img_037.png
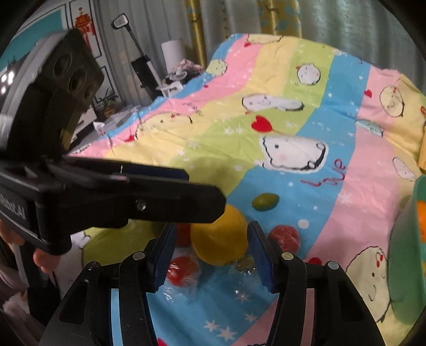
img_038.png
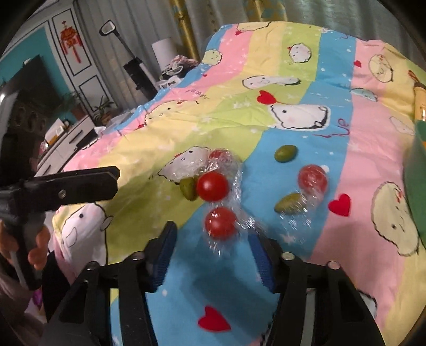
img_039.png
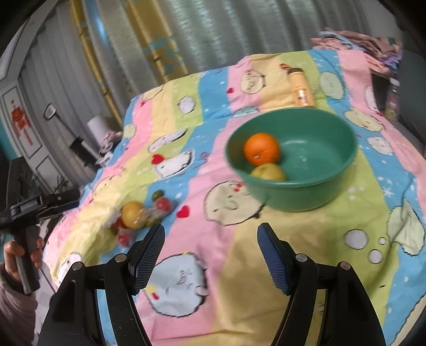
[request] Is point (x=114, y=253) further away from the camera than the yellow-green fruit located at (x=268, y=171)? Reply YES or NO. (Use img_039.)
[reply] YES.
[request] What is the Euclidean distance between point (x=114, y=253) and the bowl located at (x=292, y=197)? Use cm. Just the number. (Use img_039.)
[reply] 31.4
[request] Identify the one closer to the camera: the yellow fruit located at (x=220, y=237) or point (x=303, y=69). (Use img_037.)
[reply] yellow fruit located at (x=220, y=237)
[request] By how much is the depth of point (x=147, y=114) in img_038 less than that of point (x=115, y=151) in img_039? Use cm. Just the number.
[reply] 28.3
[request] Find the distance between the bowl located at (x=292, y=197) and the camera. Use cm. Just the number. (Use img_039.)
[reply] 16.8
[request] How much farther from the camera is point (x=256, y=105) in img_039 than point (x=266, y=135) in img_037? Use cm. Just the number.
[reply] 25.4
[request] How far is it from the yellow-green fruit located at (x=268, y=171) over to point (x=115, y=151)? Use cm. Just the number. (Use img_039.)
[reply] 71.9
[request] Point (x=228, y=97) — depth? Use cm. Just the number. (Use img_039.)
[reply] 54.8
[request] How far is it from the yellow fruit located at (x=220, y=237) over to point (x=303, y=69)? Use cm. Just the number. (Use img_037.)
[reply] 52.3
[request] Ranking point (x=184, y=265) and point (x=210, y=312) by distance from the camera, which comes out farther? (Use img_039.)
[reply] point (x=184, y=265)
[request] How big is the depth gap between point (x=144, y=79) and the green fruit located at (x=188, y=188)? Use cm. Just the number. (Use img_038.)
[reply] 92.2
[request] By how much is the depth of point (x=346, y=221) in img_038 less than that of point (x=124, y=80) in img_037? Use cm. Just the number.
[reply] 146.0
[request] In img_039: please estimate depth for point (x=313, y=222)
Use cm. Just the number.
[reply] 18.3
